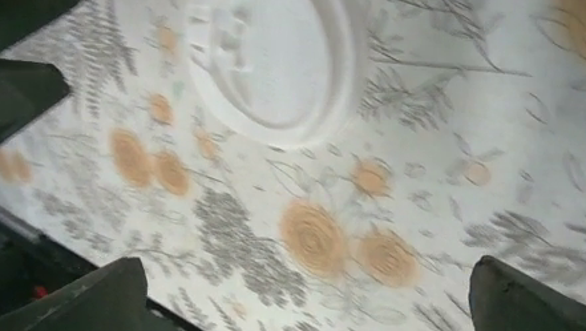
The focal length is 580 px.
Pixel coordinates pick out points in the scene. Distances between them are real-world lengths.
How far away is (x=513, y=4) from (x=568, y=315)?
0.115 metres

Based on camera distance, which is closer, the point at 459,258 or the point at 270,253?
the point at 459,258

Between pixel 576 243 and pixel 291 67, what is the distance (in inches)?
4.93

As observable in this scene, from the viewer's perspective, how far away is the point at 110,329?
124mm

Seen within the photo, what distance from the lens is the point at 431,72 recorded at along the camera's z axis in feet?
0.680

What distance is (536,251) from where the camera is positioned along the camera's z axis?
20.4 centimetres

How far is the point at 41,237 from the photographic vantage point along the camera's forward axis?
518 mm

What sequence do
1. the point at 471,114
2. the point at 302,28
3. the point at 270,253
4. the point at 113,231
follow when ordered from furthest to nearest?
the point at 113,231 > the point at 270,253 > the point at 302,28 > the point at 471,114

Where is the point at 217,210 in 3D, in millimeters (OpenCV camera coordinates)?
(-42, 26, 325)

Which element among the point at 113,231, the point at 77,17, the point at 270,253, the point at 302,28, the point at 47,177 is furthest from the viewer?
the point at 47,177

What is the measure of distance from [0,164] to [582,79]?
0.489 m

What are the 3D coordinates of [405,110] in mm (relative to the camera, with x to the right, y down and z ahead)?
(43, -21, 220)

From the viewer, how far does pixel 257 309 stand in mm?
334

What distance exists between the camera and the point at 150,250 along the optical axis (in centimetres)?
39.2

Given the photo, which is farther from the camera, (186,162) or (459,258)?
(186,162)

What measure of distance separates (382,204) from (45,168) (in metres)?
0.315

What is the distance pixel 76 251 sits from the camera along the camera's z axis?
0.478 metres

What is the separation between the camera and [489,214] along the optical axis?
0.212m

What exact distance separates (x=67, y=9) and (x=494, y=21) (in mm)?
160

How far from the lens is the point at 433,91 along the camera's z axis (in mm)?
209

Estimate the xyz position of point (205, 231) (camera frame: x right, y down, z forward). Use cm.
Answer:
(-5.2, 4.0, 34.1)

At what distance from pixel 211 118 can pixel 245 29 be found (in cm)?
6.9

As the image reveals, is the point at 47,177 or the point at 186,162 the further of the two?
the point at 47,177
